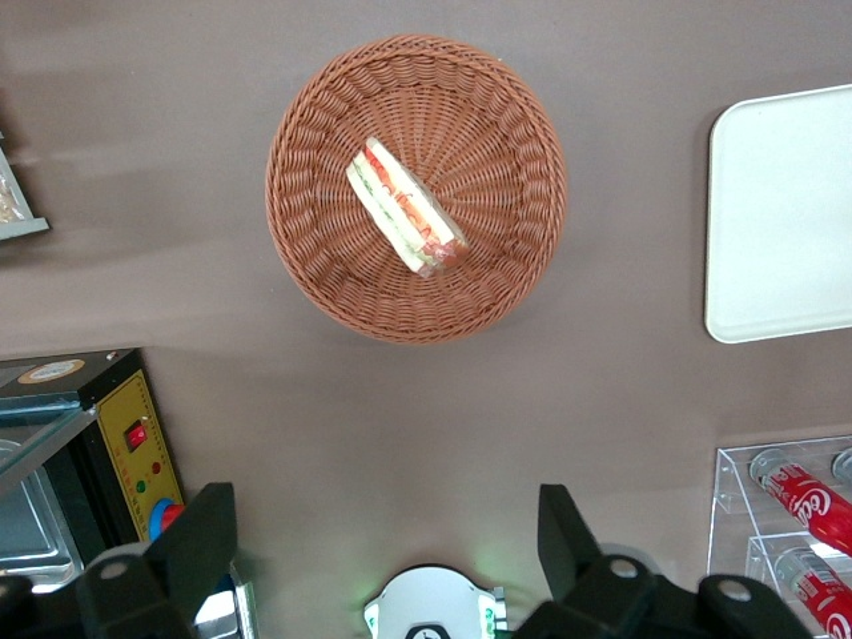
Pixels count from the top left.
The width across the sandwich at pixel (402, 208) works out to 54 mm.
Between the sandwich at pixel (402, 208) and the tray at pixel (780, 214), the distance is 422 mm.
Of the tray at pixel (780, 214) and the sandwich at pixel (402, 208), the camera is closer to the sandwich.
